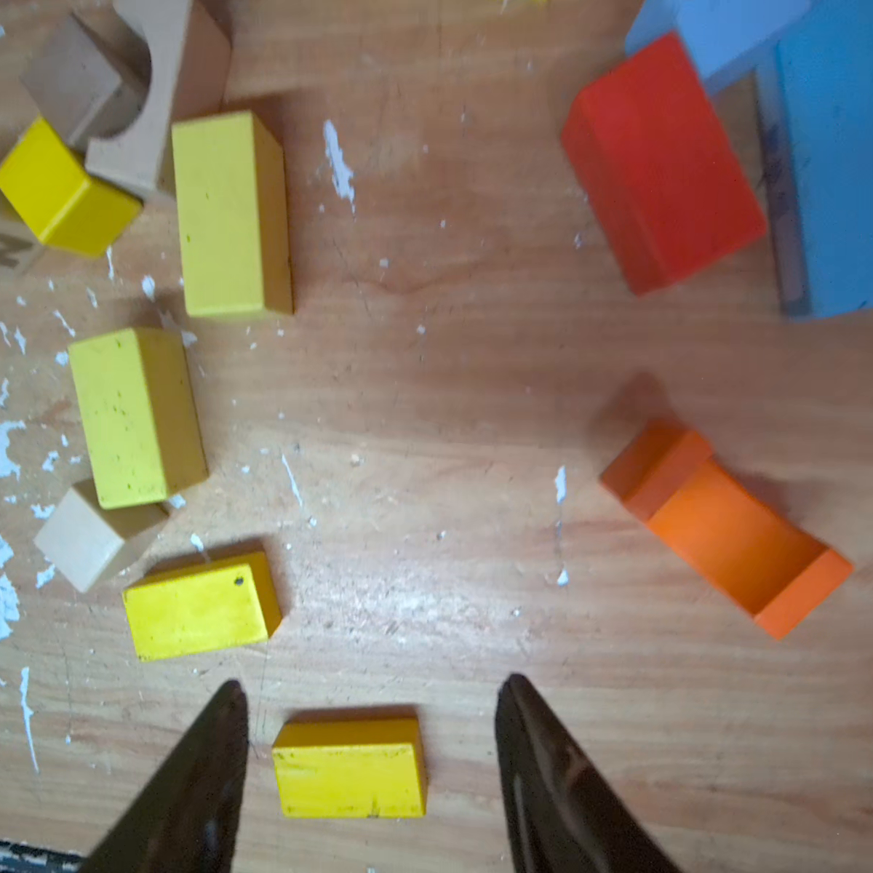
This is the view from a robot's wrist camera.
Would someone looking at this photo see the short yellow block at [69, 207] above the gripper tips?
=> Yes.
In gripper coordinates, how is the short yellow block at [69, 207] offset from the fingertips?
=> About 113 millimetres to the left, 75 millimetres up and 126 millimetres forward.
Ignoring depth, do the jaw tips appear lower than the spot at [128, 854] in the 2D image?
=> No.
